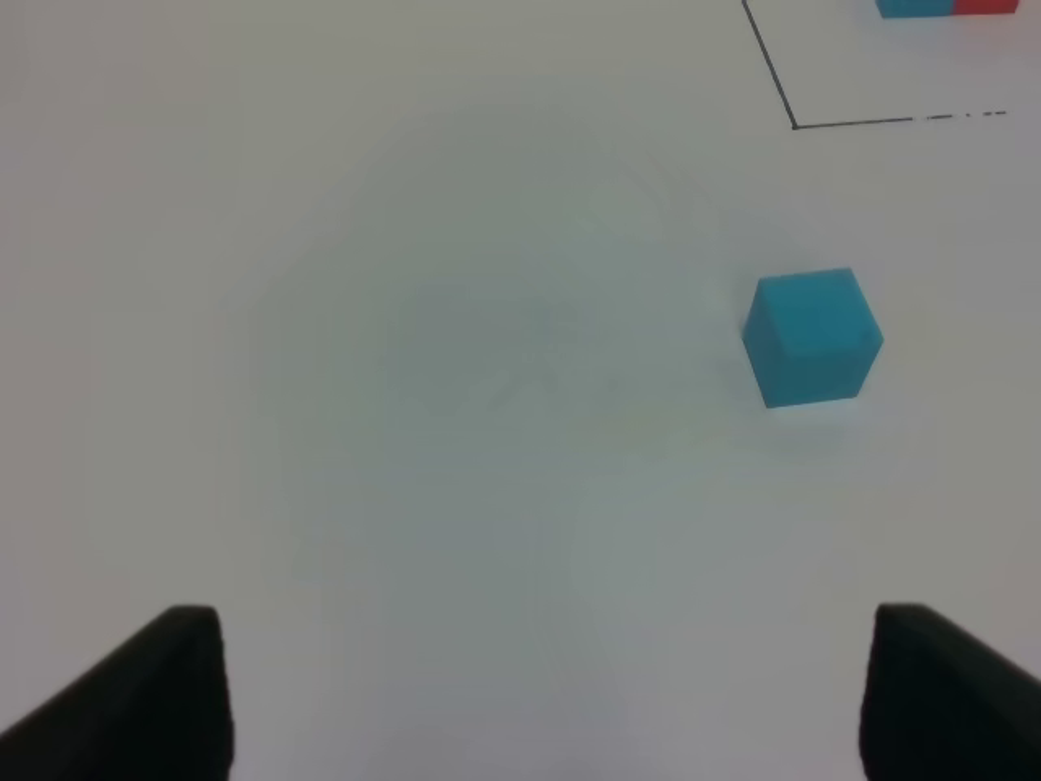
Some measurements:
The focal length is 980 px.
A grasp on the cyan cube at pixel (810,334) requires a jaw opening of about 0.058 meters.
